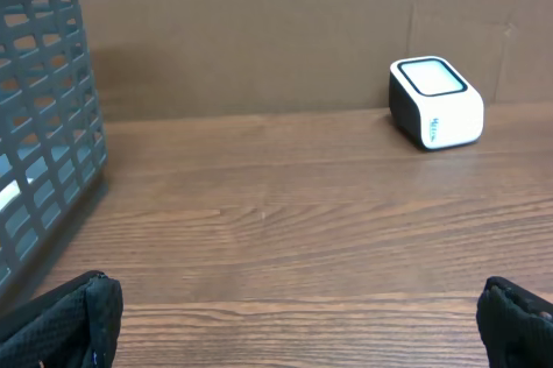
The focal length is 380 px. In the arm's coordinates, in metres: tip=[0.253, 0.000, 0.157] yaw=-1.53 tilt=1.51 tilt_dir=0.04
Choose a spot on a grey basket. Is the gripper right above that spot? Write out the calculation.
Grey basket: pixel (13, 127)
Spot straight below the gripper: below the picture
Error right in the picture ≈ -0.213 m
Error up in the picture ≈ 0.191 m
Picture right, in the arm's axes = (cos(yaw), sin(yaw)) = (cos(-1.53), sin(-1.53)) = (0.041, -0.999)
Picture up, in the arm's axes = (-sin(yaw), cos(yaw)) = (0.999, 0.041)
Move = error right * picture right + error up * picture up = -0.213 * (0.041, -0.999) + 0.191 * (0.999, 0.041) = (0.182, 0.221) m
Target = tip + move = (0.253, 0.000) + (0.182, 0.221) = (0.435, 0.221) m
Distance to move = sqrt(0.182^2 + 0.221^2) = 0.286 m
Lined up (within 0.02 m)? 0.286 >= 0.02, so no
